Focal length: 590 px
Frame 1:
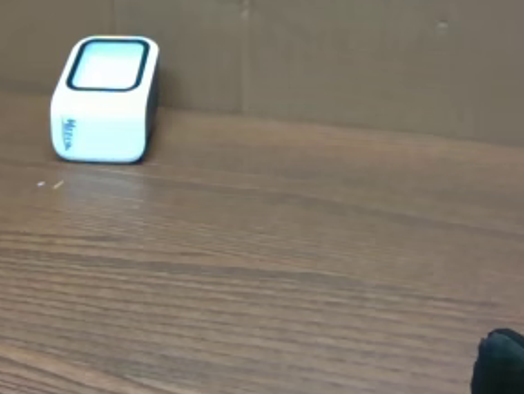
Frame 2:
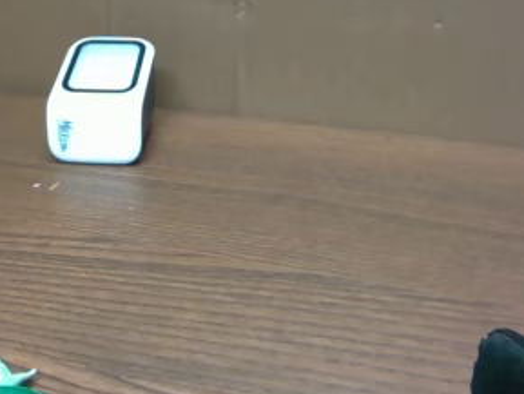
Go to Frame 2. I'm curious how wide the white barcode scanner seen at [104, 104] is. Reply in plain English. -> The white barcode scanner seen at [104, 104] has a width of 9.5 centimeters.
